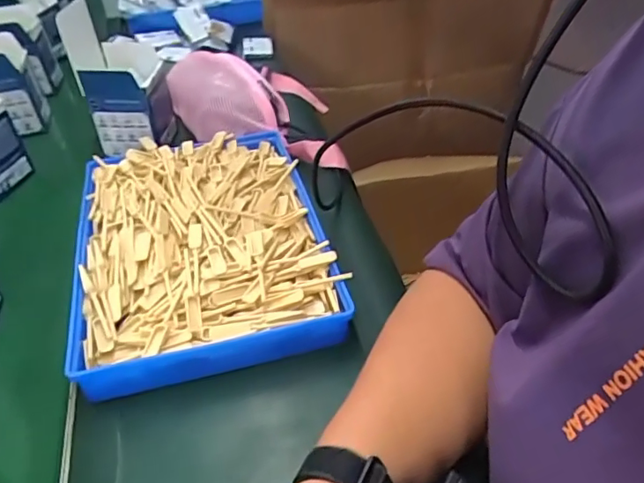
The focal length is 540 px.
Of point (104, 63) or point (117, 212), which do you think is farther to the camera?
point (104, 63)

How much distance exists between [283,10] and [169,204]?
0.56m

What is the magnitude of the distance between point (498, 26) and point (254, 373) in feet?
3.18

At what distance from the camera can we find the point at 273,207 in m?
0.56

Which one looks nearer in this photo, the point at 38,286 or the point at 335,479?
the point at 335,479

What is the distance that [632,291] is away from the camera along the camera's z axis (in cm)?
22.6

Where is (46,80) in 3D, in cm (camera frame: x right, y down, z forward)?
(-44.3, -25.8, 86.4)

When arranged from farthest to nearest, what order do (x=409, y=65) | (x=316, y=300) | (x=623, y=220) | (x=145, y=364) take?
(x=409, y=65)
(x=316, y=300)
(x=145, y=364)
(x=623, y=220)

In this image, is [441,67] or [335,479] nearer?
[335,479]

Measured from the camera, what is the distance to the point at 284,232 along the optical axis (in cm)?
53.6

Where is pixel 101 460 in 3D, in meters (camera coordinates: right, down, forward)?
(-0.164, 0.163, 0.400)

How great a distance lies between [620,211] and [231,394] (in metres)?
0.32

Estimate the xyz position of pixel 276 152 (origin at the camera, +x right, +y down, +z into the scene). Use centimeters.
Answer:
(-5.6, -10.9, 65.5)

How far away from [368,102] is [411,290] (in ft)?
2.68

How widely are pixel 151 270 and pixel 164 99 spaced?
1.137ft

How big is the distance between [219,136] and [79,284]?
0.25 meters

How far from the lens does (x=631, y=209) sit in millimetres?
239

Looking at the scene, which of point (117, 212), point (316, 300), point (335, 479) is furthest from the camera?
point (117, 212)

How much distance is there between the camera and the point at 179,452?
402 millimetres

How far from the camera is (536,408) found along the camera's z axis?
268 mm

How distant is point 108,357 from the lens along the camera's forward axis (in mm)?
446

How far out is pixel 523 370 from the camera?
0.29 meters

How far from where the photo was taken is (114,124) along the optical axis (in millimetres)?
671
